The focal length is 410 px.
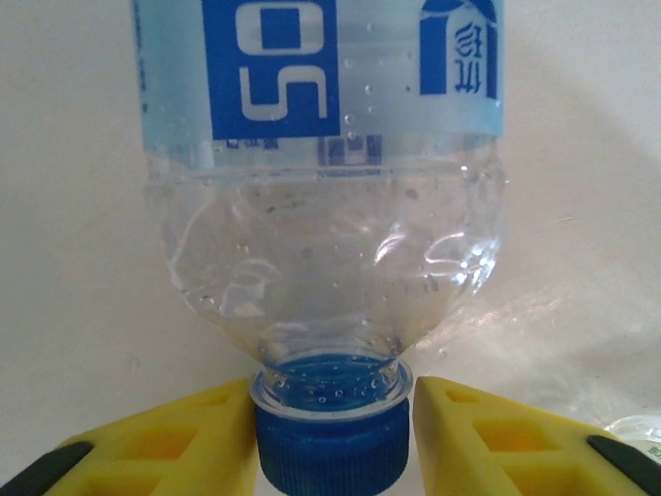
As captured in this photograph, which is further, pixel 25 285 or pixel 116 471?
pixel 25 285

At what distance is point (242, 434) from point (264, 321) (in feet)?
0.07

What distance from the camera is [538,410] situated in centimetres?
7.3

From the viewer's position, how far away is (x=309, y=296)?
0.07m

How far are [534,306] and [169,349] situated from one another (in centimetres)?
10.3

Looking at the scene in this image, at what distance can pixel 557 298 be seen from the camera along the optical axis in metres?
0.12

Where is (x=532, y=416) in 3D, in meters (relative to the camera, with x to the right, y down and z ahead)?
(0.035, 0.030, 0.071)

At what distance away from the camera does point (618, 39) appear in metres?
0.11

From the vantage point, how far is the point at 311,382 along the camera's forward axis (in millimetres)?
74

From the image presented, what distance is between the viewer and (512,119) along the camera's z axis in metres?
0.11

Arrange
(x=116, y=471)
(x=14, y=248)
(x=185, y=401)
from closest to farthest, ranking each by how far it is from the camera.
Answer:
(x=116, y=471) → (x=185, y=401) → (x=14, y=248)

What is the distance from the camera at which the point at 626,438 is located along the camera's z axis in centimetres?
12.7

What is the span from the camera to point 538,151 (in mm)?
111

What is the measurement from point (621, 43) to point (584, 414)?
108 mm

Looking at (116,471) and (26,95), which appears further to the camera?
(26,95)

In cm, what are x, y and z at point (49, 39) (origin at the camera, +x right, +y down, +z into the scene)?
(-6.7, -4.9, 9.5)

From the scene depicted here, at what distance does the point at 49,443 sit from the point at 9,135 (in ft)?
0.27
